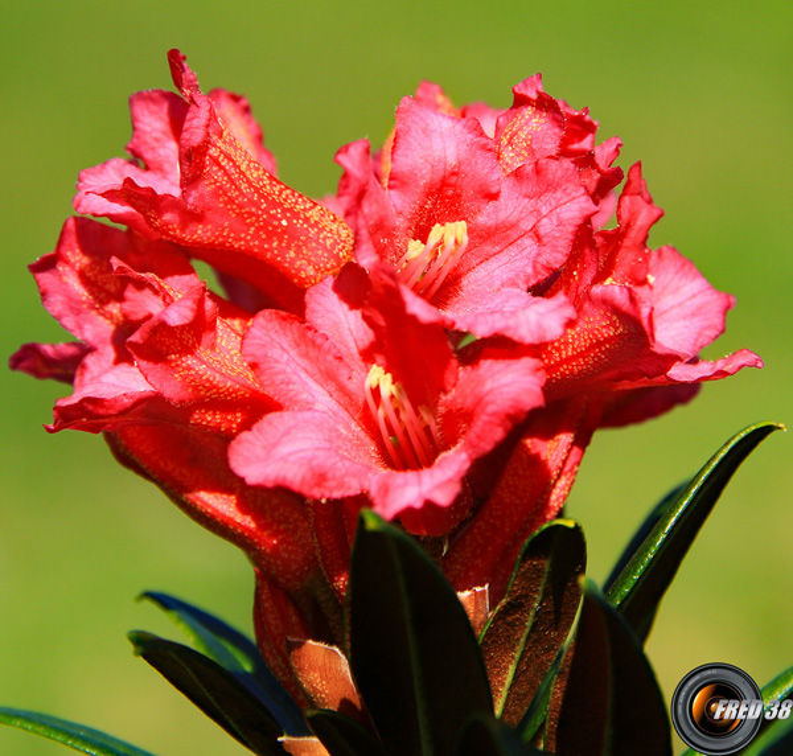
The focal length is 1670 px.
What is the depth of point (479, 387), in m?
0.104
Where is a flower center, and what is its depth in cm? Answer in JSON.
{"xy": [401, 422], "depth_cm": 10.8}
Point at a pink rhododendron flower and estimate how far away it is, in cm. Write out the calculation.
Position in the image: (366, 331)
Endpoints: (12, 357), (731, 304)
Span in pixels = √((731 − 12)² + (357 − 304)²) = 721 px
True span ≈ 4.8 cm
Distance = focal length × true span / span in pixels = 1670 × 4.8 / 721 = 11.1 cm
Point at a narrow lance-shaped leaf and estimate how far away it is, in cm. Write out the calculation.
Position in the image: (411, 642)
Endpoints: (372, 513), (440, 754)
Span in pixels = √((440 − 372)² + (754 − 513)²) = 250 px
True span ≈ 1.5 cm
Distance = focal length × true span / span in pixels = 1670 × 1.5 / 250 = 10.0 cm
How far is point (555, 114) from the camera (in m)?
0.111
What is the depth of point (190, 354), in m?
0.109
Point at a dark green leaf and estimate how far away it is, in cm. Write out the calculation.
Position in the image: (678, 534)
Endpoints: (623, 613), (757, 423)
Span in pixels = √((757 − 623)² + (613 − 423)²) = 232 px
True span ≈ 1.6 cm
Distance = focal length × true span / span in pixels = 1670 × 1.6 / 232 = 11.5 cm
